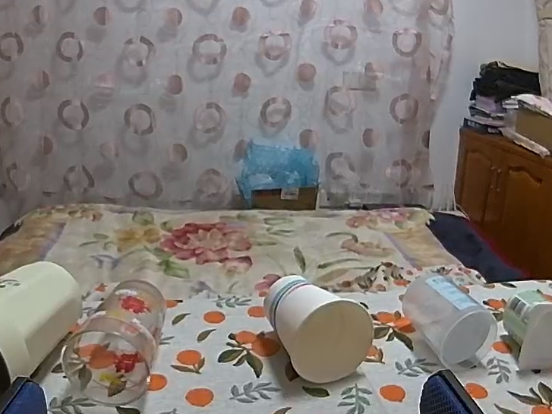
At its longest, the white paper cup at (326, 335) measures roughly 9.1 centimeters.
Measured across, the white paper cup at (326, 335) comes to 6.2 centimeters.
